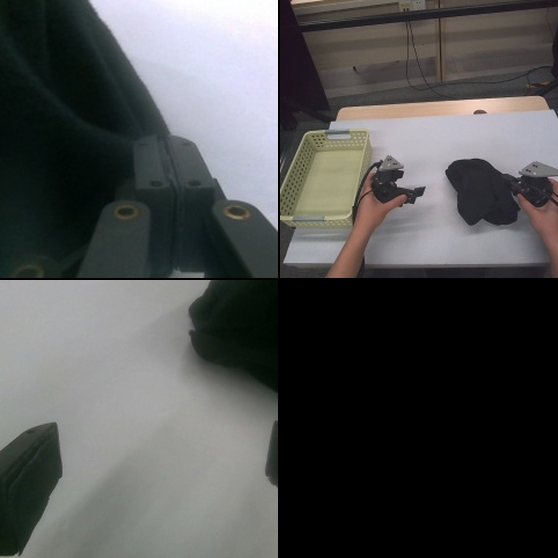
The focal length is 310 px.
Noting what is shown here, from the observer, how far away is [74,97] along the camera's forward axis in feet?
0.440

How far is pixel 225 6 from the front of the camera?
0.842 ft

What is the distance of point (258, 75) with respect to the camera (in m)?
0.199

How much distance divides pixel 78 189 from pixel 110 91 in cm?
5.0

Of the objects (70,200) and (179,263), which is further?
(70,200)

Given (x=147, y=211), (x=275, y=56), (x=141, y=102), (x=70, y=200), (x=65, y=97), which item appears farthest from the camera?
(x=275, y=56)

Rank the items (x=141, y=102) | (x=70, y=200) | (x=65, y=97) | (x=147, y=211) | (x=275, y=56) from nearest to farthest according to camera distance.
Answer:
(x=147, y=211)
(x=70, y=200)
(x=65, y=97)
(x=141, y=102)
(x=275, y=56)

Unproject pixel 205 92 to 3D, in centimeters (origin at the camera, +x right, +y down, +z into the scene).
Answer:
(3.9, -2.7, 18.7)

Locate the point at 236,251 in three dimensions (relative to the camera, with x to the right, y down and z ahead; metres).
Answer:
(0.018, 0.021, 0.059)

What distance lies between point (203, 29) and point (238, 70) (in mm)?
50

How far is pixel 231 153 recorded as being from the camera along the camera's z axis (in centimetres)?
15.8

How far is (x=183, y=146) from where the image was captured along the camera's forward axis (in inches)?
4.10

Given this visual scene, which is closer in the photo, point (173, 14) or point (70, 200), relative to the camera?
point (70, 200)

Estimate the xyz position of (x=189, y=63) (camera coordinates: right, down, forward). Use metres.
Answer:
(0.033, -0.049, 0.206)

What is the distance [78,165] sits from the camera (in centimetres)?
10.9

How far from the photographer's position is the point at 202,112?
0.579 feet

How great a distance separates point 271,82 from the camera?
0.195 meters

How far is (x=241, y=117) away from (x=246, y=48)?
0.069 meters

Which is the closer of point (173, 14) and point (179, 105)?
point (179, 105)

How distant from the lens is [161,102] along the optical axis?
7.12 inches

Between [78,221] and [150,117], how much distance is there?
64 millimetres
